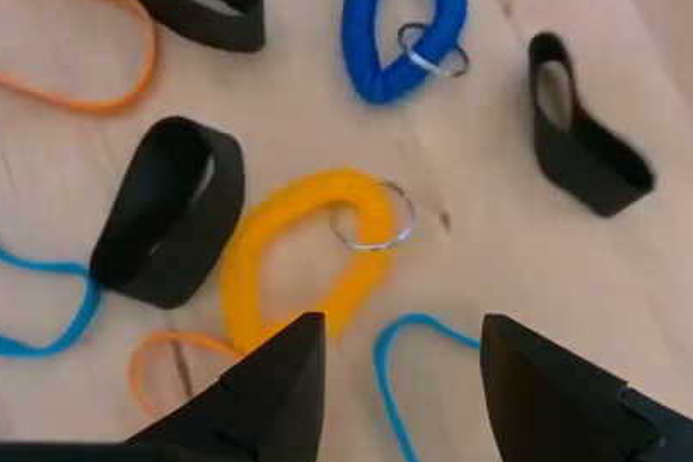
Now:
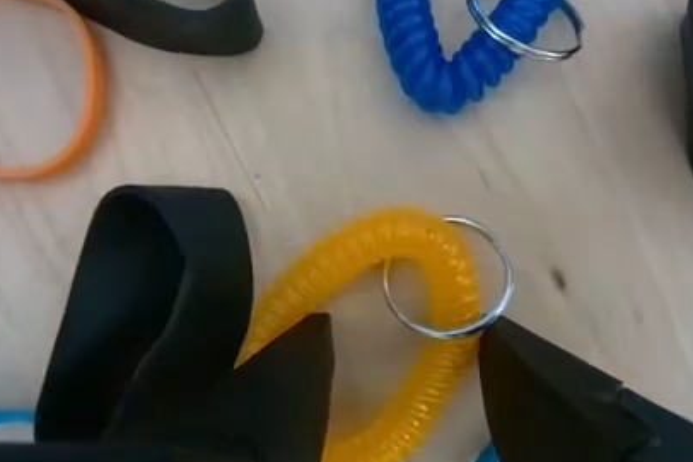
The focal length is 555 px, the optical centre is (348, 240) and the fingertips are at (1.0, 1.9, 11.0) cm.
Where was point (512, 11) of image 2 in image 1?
[426, 45]
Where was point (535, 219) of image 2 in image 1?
[432, 180]
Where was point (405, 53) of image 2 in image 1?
[354, 62]
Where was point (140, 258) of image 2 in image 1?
[171, 168]
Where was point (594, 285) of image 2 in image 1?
[468, 226]
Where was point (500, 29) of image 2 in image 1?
[417, 54]
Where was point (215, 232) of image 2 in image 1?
[224, 157]
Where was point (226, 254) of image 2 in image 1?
[229, 171]
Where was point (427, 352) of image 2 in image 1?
[357, 260]
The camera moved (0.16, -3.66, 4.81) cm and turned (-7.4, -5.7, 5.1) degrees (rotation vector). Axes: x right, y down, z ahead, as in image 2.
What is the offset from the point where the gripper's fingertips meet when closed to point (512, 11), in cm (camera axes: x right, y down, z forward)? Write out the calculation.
Same point in image 1: (426, 45)
Lens distortion: small
Without the rotation = (426, 45) rotated by (7.4, 5.7, -5.1) degrees = (467, -54)
Parallax in y = -54 - 11 = -65 px
Pixels from centre = -54 - 240 = -294 px
Depth = (focal length · move down - pixels from centre · move ahead) / parallax = (555 · (-3.66) - (-294) · 4.81) / (-65) = (-2031.3 - (-1414.14)) / (-65) = -617.16 / (-65) = 9.5 cm
Right of the camera = (x - centre x) · depth / focal length = (512 - 348) · 9.5 / 555 = 2.8 cm
Down from the camera = (y - centre y) · depth / focal length = (11 - 240) · 9.5 / 555 = -3.9 cm
From the fingertips = (right, down, depth) - fingertips = (2.8, -3.9, 9.5) - (1.0, 1.9, 11.0) = (1.8, -5.8, -1.5) cm
Would the fingertips close on that exact spot? no
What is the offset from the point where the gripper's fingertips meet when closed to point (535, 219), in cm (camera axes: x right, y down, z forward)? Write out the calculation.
Same point in image 1: (432, 180)
Lens distortion: small
Without the rotation = (432, 180) rotated by (7.4, 5.7, -5.1) degrees = (483, 94)
Parallax in y = 94 - 219 = -125 px
Pixels from centre = 94 - 240 = -146 px
Depth = (focal length · move down - pixels from centre · move ahead) / parallax = (555 · (-3.66) - (-146) · 4.81) / (-125) = (-2031.3 - (-702.26)) / (-125) = -1329.04 / (-125) = 10.6 cm
Right of the camera = (x - centre x) · depth / focal length = (535 - 348) · 10.6 / 555 = 3.6 cm
Down from the camera = (y - centre y) · depth / focal length = (219 - 240) · 10.6 / 555 = -0.4 cm
From the fingertips = (right, down, depth) - fingertips = (3.6, -0.4, 10.6) - (1.0, 1.9, 11.0) = (2.6, -2.3, -0.4) cm
Would the fingertips close on that exact spot? no
